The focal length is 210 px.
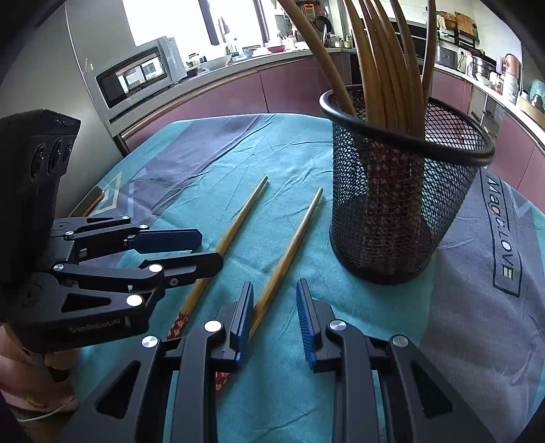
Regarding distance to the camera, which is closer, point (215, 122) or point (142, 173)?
point (142, 173)

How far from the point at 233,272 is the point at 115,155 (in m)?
0.536

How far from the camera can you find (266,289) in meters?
0.127

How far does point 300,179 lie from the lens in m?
0.193

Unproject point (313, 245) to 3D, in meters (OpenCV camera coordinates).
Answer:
(0.028, 0.007, 0.146)

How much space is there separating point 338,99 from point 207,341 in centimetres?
12.2

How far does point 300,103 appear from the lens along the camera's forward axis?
121.9cm

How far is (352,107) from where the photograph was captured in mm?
86

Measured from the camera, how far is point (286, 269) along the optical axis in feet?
0.450

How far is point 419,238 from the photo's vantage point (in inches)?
3.28

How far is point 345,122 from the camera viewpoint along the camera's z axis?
63 mm

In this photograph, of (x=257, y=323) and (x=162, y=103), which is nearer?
(x=257, y=323)

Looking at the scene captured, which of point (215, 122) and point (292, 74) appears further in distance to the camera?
point (292, 74)

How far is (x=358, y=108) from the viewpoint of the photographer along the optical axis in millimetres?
95

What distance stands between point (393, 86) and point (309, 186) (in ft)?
0.381

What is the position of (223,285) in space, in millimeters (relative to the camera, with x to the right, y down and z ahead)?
(-35, 35, 140)

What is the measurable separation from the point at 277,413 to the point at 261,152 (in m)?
0.251

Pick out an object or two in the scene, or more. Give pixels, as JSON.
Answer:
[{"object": "microwave", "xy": [136, 74]}, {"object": "black mesh holder", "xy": [402, 191]}]
